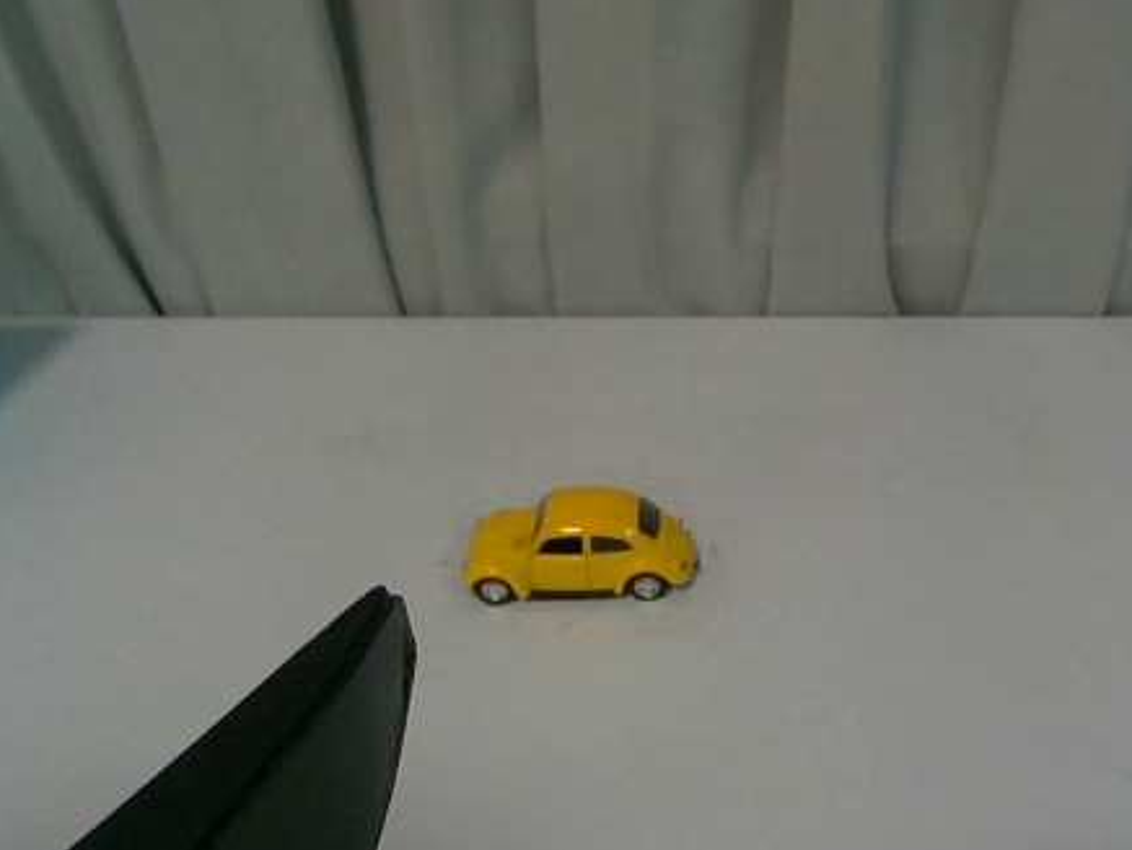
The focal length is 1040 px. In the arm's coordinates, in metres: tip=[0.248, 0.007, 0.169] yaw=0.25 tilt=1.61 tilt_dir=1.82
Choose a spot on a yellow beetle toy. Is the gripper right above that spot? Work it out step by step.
Yellow beetle toy: pixel (584, 548)
Going straight down, the gripper lands: below the picture
Offset right in the picture ≈ -0.061 m
Offset up in the picture ≈ 0.266 m
Picture right, in the arm's axes = (cos(yaw), sin(yaw)) = (cos(0.25), sin(0.25)) = (0.969, 0.247)
Picture up, in the arm's axes = (-sin(yaw), cos(yaw)) = (-0.247, 0.969)
Move = offset right × picture right + offset up × picture up = -0.061 × (0.969, 0.247) + 0.266 × (-0.247, 0.969) = (-0.125, 0.243) m
New position = tip + move = (0.248, 0.007) + (-0.125, 0.243) = (0.123, 0.250) m
Distance to move = √((-0.125)² + 0.243²) = 0.273 m
Lined up (within 0.02 m)? 0.273 ≥ 0.02, so no
